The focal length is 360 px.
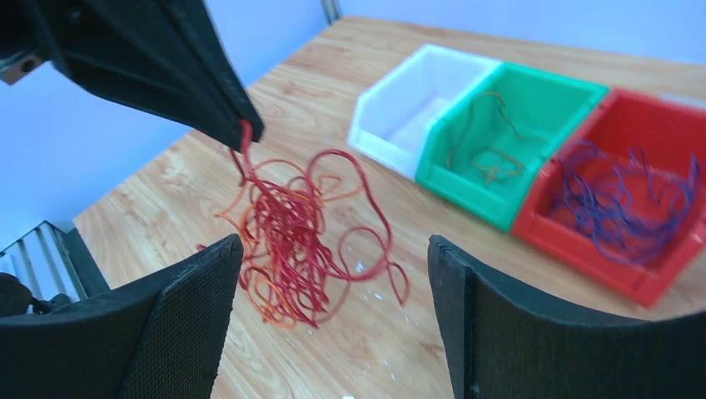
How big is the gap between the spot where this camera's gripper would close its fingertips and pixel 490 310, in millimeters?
77

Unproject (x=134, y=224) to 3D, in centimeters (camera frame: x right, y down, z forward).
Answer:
(-33.6, 4.3, 55.5)

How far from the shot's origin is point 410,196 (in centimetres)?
44.5

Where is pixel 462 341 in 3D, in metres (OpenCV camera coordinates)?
(0.033, 0.042, 0.103)

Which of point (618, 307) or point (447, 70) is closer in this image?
point (618, 307)

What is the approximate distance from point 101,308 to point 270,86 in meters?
0.70

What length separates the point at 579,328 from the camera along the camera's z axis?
52 mm

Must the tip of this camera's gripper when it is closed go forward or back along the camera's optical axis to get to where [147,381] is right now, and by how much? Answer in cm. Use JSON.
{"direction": "back", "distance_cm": 7.1}

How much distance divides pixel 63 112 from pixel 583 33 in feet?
2.70

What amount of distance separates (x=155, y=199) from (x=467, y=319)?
59.5cm

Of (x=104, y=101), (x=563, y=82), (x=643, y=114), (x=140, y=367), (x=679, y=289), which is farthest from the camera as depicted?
(x=104, y=101)

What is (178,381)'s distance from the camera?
0.09m

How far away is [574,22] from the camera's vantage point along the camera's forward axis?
1.721 feet

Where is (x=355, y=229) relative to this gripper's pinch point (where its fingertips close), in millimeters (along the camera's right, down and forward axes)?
(12, 19, 287)

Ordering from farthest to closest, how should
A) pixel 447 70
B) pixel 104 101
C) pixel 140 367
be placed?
1. pixel 104 101
2. pixel 447 70
3. pixel 140 367

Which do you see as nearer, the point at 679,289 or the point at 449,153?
the point at 679,289

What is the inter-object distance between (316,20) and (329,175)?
1.686 ft

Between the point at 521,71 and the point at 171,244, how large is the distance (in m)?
0.51

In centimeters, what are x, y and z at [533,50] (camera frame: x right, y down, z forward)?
(29.3, -23.5, 56.6)

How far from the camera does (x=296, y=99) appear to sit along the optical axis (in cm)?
66.1

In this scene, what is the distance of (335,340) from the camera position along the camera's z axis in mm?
354

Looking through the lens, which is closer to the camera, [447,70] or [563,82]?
[563,82]

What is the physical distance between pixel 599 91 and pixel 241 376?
0.47 m

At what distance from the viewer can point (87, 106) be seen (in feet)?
1.95

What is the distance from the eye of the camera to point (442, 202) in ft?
1.40

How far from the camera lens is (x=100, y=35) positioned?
0.14 meters

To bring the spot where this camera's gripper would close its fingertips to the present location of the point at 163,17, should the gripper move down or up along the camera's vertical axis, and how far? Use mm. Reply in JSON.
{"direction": "up", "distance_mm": 85}
